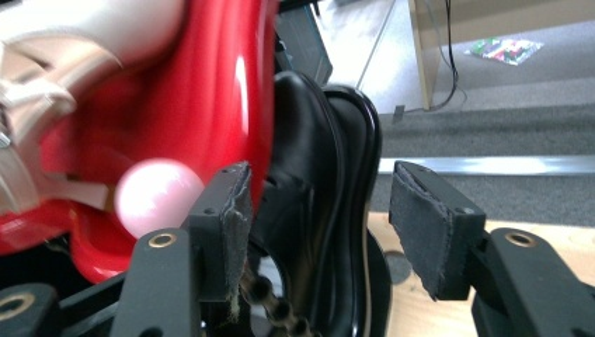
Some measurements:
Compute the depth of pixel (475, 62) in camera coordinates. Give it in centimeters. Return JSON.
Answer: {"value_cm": 167.3}
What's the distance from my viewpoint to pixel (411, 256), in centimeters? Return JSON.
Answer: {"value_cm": 8.8}
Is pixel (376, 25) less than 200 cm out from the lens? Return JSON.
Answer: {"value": false}
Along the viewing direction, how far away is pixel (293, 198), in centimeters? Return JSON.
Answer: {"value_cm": 26.0}
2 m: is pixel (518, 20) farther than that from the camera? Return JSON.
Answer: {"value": false}
